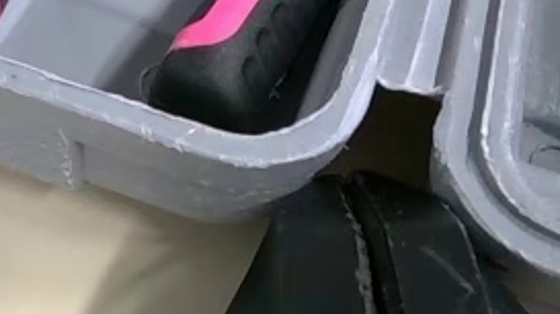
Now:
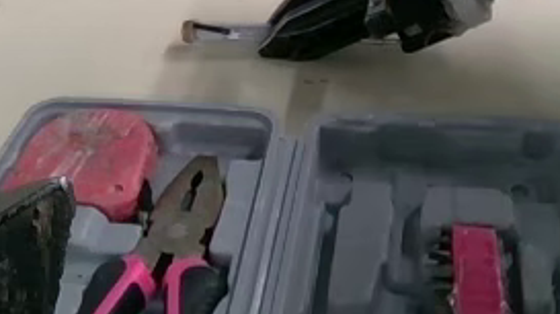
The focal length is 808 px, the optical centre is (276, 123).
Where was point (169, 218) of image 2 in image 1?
out of view
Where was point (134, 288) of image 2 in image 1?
out of view
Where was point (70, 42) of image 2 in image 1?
out of view
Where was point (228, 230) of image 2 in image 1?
out of view
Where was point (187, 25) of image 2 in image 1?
out of view
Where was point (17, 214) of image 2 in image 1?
on the gripper
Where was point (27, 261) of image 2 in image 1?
on the gripper
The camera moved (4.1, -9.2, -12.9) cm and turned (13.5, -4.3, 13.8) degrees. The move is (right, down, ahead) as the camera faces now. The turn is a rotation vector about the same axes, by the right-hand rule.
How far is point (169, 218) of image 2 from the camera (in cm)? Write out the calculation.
Same point in image 1: out of view, so can't triangulate
Depth ≈ 30.0 cm
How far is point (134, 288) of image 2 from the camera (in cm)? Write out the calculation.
Same point in image 1: out of view, so can't triangulate
Depth ≈ 27.3 cm
